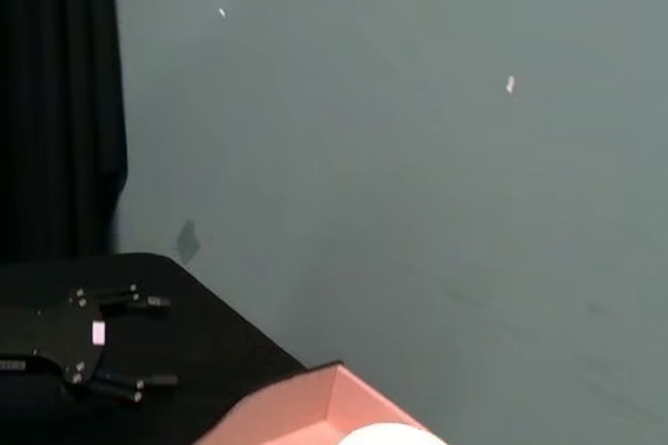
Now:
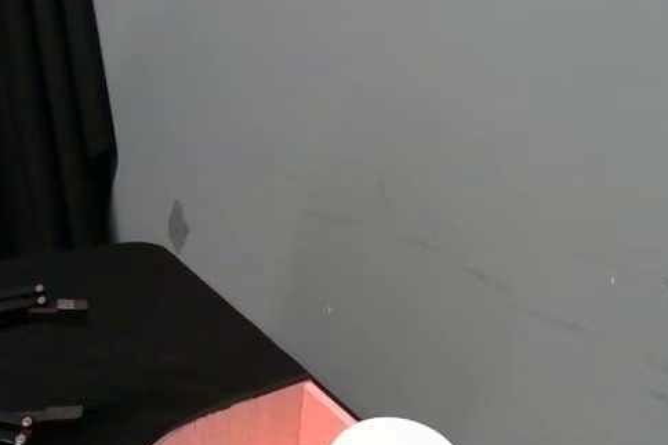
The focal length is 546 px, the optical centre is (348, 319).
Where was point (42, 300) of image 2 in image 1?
[136, 297]
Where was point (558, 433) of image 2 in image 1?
[509, 412]
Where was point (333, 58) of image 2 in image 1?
[350, 125]
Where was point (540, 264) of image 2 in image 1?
[502, 290]
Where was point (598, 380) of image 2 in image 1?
[539, 373]
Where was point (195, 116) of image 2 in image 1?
[216, 151]
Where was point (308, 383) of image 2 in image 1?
[339, 366]
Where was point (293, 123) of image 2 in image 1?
[310, 169]
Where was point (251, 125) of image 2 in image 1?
[271, 165]
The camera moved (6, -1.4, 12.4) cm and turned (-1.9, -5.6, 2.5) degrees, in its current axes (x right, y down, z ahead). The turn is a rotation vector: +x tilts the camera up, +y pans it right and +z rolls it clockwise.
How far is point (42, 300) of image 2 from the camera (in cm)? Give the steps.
In image 1: (136, 297)
Lens distortion: small
Without the rotation = (136, 297) rotated by (1.9, 5.6, -2.5) degrees = (194, 288)
Shift in x = 194 - 42 = 152 px
Pixels from centre = 194 - 348 = -154 px
Depth = (focal length · move right - pixels from centre · move ahead) / shift = (546 · 6 - (-154) · 12.4) / 152 = (3276 - (-1909.6)) / 152 = 5185.6 / 152 = 34.1 cm
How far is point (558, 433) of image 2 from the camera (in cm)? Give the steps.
In image 1: (509, 412)
Lens distortion: small
Without the rotation = (509, 412) rotated by (1.9, 5.6, -2.5) degrees = (572, 388)
Shift in y = 388 - 433 = -45 px
Pixels from centre = 388 - 319 = 69 px
Depth = (focal length · move down - pixels from centre · move ahead) / shift = (546 · (-1.4) - 69 · 12.4) / (-45) = (-764.4 - 855.6) / (-45) = -1620 / (-45) = 36.0 cm
